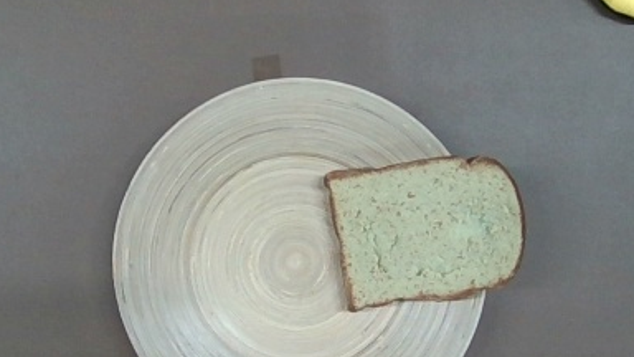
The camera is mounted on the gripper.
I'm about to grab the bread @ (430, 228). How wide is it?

~139 mm

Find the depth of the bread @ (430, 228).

~488 mm

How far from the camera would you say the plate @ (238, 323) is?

~547 mm

